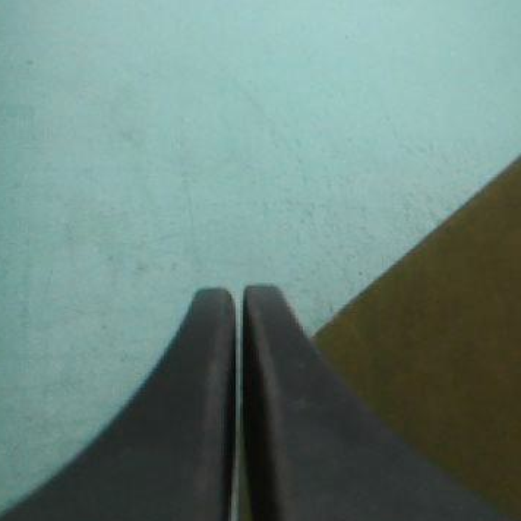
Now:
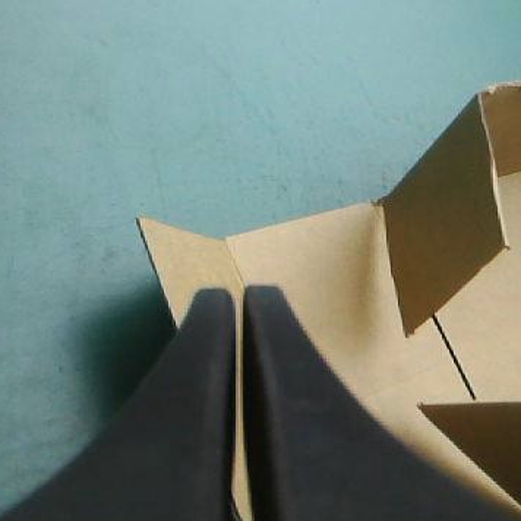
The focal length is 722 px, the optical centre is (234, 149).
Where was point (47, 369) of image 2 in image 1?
[79, 372]
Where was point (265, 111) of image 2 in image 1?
[292, 140]
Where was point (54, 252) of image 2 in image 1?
[90, 265]
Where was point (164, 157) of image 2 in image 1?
[195, 180]
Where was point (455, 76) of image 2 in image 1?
[480, 110]
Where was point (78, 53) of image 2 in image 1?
[118, 82]
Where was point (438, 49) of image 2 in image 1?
[464, 83]
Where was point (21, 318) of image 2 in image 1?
[57, 324]
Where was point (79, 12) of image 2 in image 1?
[121, 45]
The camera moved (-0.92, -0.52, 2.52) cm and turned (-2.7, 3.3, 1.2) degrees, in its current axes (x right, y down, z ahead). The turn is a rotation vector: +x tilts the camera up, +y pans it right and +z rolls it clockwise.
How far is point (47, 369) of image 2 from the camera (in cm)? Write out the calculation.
Same point in image 1: (79, 372)
Lens distortion: small
With the camera's turn undone = (79, 372) rotated by (2.7, -3.3, -1.2) degrees = (42, 342)
Parallax in y = 342 - 369 = -27 px
Pixels from centre = 342 - 149 = 193 px
Depth = (focal length · move down - pixels from centre · move ahead) / parallax = (722 · (-0.52) - 193 · 2.52) / (-27) = (-375.44 - 486.36) / (-27) = -861.8 / (-27) = 31.9 cm
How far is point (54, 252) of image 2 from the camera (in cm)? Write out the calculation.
Same point in image 1: (90, 265)
Lens distortion: small
With the camera's turn undone = (90, 265) rotated by (2.7, -3.3, -1.2) degrees = (49, 235)
Parallax in y = 235 - 252 = -17 px
Pixels from centre = 235 - 149 = 86 px
Depth = (focal length · move down - pixels from centre · move ahead) / parallax = (722 · (-0.52) - 86 · 2.52) / (-17) = (-375.44 - 216.72) / (-17) = -592.16 / (-17) = 34.8 cm
